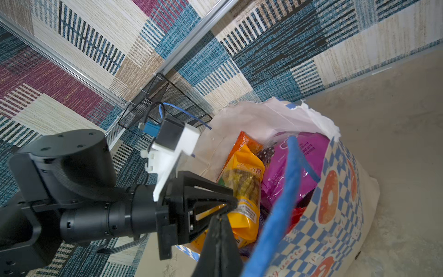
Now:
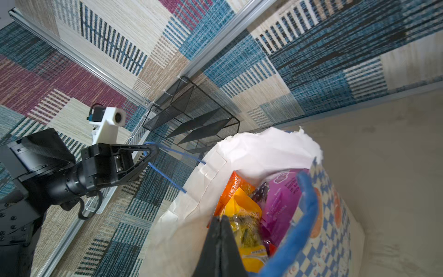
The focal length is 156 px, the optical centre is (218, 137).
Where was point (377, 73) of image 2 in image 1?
[314, 71]
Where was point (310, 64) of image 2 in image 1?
[265, 64]
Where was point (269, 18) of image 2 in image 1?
[229, 24]
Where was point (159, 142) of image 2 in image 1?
[136, 141]
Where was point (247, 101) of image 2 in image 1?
[218, 99]
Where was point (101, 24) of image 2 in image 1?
[80, 22]
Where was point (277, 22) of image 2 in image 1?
[235, 28]
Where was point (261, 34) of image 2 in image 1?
[224, 38]
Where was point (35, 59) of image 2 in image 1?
[4, 53]
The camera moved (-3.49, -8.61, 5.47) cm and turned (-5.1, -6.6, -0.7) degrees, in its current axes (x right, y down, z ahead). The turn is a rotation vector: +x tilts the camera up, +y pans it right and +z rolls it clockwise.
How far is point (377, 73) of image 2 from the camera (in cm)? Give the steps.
In image 1: (314, 71)
Lens distortion: small, but non-square pixels can throw off triangulation
Depth by eye ≈ 39.5 cm
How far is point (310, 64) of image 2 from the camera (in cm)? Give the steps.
In image 1: (265, 64)
Lens distortion: small, but non-square pixels can throw off triangulation
Depth by eye ≈ 43.3 cm
